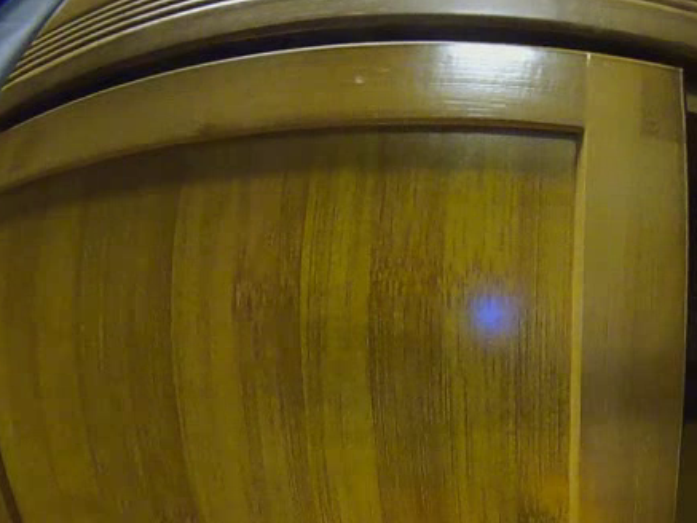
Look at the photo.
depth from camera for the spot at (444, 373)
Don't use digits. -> thirteen centimetres
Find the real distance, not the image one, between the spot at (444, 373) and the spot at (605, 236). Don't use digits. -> six centimetres
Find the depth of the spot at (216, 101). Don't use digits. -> fourteen centimetres
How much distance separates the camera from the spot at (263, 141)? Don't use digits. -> fourteen centimetres
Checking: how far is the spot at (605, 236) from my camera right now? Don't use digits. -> twelve centimetres
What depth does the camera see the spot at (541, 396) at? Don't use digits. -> twelve centimetres
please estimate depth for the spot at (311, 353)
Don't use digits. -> thirteen centimetres
